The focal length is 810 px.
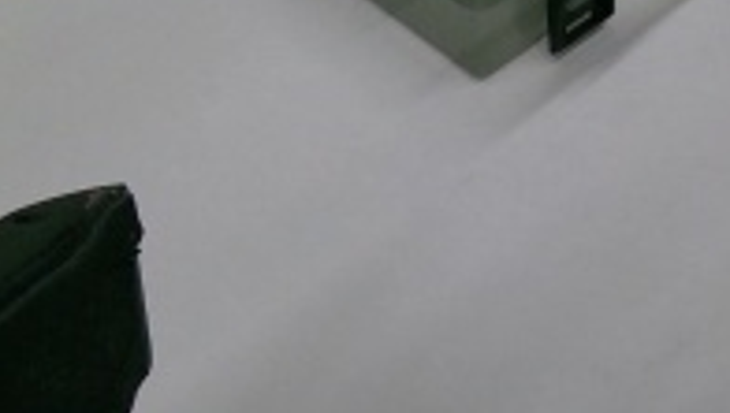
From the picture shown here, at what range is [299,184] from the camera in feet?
0.784

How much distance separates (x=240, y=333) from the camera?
8.36 inches

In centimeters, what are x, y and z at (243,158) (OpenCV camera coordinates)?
(-3.5, -1.4, 24.8)

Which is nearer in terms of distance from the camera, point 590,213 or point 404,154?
point 590,213

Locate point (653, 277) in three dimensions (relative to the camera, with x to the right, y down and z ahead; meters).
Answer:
(0.076, 0.019, 0.204)

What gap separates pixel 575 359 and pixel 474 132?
0.258 feet

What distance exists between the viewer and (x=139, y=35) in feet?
0.940

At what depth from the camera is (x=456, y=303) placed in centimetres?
20.8

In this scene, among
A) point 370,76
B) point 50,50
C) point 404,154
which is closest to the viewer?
point 404,154

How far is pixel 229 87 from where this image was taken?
0.874 ft

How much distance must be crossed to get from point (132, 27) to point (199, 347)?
12.9 cm

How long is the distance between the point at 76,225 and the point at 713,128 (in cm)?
19.7

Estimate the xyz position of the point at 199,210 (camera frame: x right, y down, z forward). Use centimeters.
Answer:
(-4.6, 0.1, 23.8)

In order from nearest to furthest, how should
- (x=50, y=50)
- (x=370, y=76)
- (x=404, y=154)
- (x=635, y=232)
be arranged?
(x=635, y=232) → (x=404, y=154) → (x=370, y=76) → (x=50, y=50)

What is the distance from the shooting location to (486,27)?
23.6 centimetres

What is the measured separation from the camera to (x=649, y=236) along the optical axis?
0.211 meters

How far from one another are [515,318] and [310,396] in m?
0.054

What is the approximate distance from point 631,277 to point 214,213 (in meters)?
0.117

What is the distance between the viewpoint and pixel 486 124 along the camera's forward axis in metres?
0.242

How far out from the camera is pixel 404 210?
228mm

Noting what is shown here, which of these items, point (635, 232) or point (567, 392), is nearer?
point (567, 392)

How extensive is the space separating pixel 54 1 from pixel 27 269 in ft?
0.821

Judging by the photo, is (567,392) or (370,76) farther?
(370,76)
